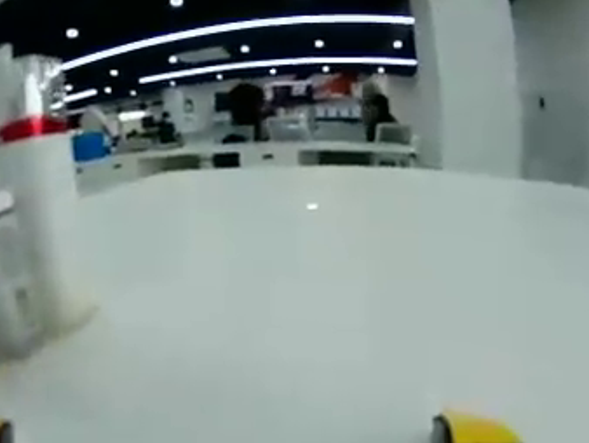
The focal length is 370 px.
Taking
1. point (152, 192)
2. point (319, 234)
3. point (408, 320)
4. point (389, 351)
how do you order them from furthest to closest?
point (152, 192)
point (319, 234)
point (408, 320)
point (389, 351)

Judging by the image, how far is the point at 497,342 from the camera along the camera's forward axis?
0.620ft

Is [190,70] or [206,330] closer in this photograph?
[206,330]

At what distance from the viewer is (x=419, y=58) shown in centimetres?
274.2

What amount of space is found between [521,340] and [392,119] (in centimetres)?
347.2

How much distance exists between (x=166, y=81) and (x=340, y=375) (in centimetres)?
561.4

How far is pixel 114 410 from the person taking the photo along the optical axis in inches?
5.26

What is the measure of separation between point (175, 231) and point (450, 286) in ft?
1.029

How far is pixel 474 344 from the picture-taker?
190 millimetres

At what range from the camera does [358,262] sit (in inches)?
12.57

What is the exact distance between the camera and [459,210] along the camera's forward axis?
1.751 feet

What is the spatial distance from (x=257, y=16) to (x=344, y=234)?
15.449ft

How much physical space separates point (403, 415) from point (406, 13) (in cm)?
485.0

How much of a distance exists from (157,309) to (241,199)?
391 millimetres

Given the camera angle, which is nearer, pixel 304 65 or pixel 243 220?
pixel 243 220

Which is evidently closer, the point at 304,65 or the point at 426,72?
the point at 426,72

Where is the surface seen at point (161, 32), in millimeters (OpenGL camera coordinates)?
(-1704, 2698, -4360)

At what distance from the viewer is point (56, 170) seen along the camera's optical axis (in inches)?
6.69

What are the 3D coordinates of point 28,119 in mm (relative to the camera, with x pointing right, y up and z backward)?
(-139, 61, -154)

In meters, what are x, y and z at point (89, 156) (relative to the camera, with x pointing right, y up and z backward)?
(-1.666, 0.588, -2.661)

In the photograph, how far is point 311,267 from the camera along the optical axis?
310 millimetres

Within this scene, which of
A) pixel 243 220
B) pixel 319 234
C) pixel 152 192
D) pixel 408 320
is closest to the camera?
pixel 408 320

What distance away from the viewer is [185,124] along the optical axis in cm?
510.4
